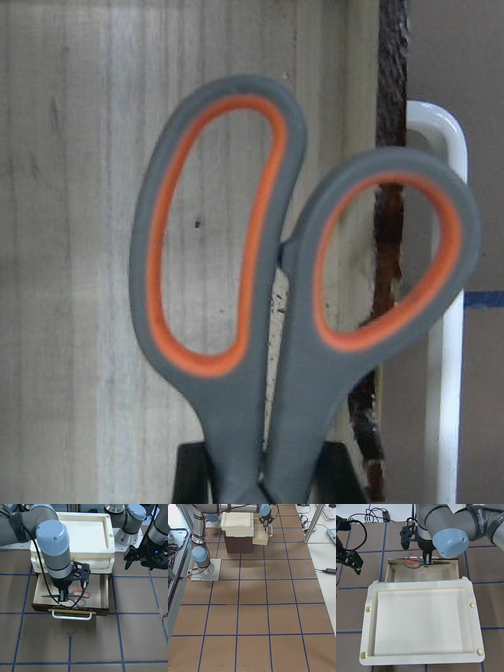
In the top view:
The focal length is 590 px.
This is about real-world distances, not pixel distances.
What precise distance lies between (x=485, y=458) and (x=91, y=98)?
0.312m

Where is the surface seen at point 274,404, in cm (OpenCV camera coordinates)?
(0.5, 3.7, 14.2)

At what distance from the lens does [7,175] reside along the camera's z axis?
0.733 feet

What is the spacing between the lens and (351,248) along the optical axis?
188 mm

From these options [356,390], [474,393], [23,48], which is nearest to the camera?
[356,390]

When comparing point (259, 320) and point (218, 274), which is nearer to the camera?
point (259, 320)

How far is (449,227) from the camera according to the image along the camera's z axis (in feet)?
0.464

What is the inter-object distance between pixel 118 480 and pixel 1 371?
0.209 ft

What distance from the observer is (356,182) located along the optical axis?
5.39 inches

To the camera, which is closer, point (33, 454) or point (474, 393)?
point (33, 454)

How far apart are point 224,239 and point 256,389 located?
0.102m

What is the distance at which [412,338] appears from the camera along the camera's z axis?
142 mm

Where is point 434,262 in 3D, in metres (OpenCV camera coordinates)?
(0.043, 0.003, 0.144)

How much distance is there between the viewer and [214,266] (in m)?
0.234

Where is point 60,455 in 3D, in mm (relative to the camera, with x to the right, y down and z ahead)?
(-76, 82, 232)

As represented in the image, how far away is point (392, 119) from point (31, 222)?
138 mm

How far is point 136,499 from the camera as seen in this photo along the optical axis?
0.236 meters

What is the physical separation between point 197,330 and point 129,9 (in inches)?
4.97

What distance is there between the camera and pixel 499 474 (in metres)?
0.371

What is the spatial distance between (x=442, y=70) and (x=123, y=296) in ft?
0.777

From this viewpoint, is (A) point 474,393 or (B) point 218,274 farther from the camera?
(A) point 474,393

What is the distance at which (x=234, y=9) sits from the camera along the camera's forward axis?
23.0cm

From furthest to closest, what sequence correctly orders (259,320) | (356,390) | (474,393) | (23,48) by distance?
(474,393)
(23,48)
(356,390)
(259,320)
